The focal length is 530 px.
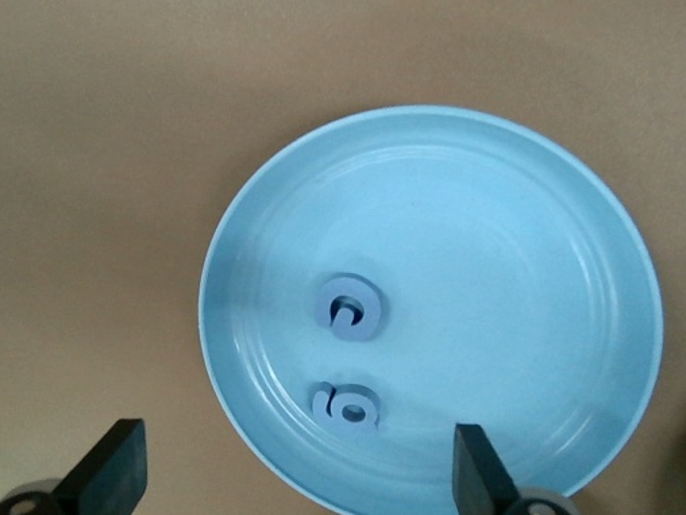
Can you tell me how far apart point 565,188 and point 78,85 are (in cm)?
23.0

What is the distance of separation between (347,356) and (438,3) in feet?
0.538

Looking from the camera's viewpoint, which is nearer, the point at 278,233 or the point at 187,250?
the point at 278,233

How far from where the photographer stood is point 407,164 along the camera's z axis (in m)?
0.225

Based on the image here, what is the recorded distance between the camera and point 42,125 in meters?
0.260

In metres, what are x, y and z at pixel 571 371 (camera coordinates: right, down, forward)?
(0.103, 0.051, 0.237)

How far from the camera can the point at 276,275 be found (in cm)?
24.9

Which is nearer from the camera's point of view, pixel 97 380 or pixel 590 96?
pixel 590 96

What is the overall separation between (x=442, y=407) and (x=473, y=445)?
12.3 cm

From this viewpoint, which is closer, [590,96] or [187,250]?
[590,96]

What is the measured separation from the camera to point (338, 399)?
0.258 m

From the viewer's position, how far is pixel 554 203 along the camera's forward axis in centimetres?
21.8

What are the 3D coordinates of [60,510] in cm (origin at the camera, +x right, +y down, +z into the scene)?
(-5.7, 5.1, 10.4)

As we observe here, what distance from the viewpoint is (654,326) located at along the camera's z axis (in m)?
0.208

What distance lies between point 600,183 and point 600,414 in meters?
0.102

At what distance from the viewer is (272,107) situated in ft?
0.782

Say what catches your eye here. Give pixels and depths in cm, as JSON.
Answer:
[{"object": "blue plate", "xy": [507, 260], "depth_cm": 23.3}]

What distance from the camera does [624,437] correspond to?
21.9 cm
